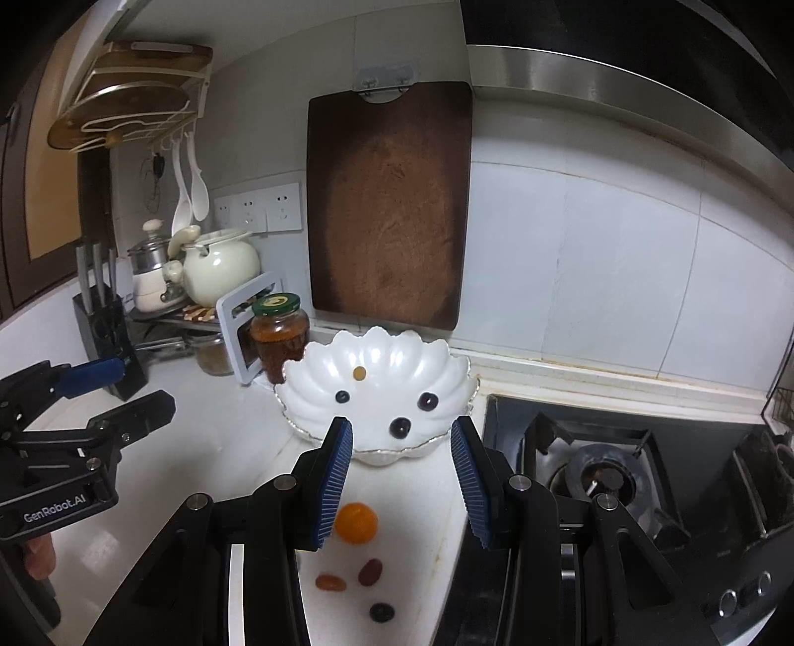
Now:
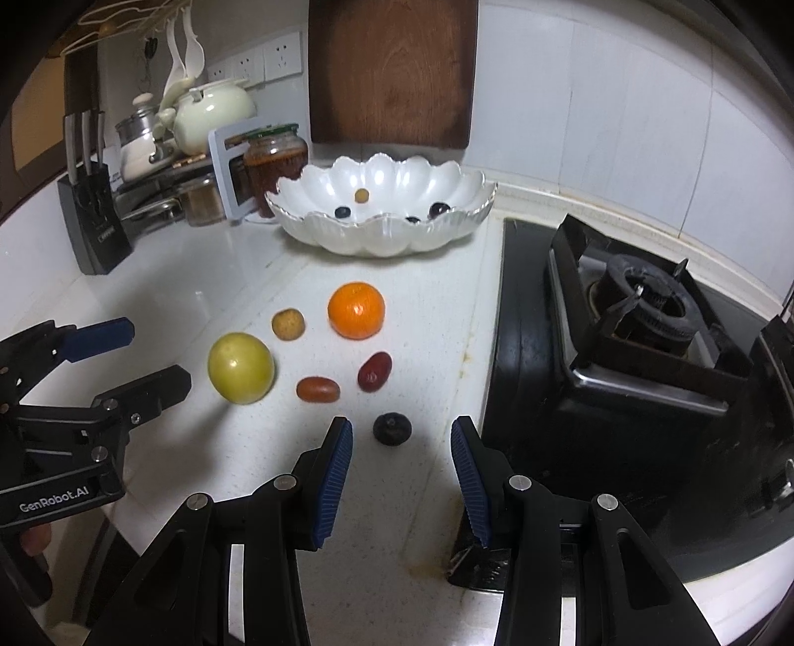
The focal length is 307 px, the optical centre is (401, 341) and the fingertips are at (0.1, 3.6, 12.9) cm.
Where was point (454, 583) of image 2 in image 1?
out of view
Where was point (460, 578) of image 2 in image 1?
out of view
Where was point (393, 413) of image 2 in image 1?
[383, 603]
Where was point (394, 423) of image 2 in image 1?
[383, 612]
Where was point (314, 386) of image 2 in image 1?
[327, 583]
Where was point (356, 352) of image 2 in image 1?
[356, 554]
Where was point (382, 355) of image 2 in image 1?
[375, 561]
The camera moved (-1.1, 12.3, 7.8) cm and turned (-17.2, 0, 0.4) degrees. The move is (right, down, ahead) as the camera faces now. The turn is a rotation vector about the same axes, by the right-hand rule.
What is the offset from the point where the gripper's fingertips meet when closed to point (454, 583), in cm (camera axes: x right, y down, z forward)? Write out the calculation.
In image 1: out of view, so can't triangulate
Depth by eye ≈ 11.4 cm
Right of the camera ≈ 2.6 cm
Down from the camera ≈ 11.8 cm
From the fingertips = (right, down, depth) − fingertips = (2.6, 11.8, 11.4) − (0.1, 3.6, 12.9) = (2.5, 8.2, -1.5) cm
Between the fingers? no
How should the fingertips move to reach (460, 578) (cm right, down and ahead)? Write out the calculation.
In image 1: out of view, so can't triangulate
Depth by eye ≈ 11.5 cm
Right of the camera ≈ 2.9 cm
Down from the camera ≈ 11.5 cm
From the fingertips = (right, down, depth) − fingertips = (2.9, 11.5, 11.5) − (0.1, 3.6, 12.9) = (2.8, 7.9, -1.4) cm
Between the fingers? no
